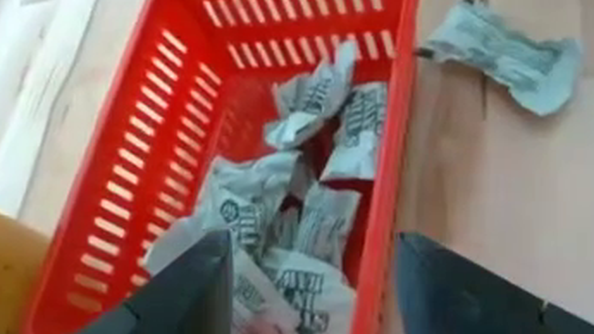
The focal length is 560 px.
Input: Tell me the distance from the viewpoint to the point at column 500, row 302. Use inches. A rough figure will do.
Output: about 3 inches
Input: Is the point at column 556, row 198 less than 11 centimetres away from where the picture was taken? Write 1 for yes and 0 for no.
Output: 0
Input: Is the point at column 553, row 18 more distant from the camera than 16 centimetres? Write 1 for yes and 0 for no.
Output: 1
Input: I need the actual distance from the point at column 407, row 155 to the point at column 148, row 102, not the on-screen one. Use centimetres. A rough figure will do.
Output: about 10 centimetres
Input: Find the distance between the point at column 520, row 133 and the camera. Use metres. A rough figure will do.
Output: about 0.20 metres
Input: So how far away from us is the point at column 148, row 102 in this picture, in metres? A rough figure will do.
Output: about 0.22 metres
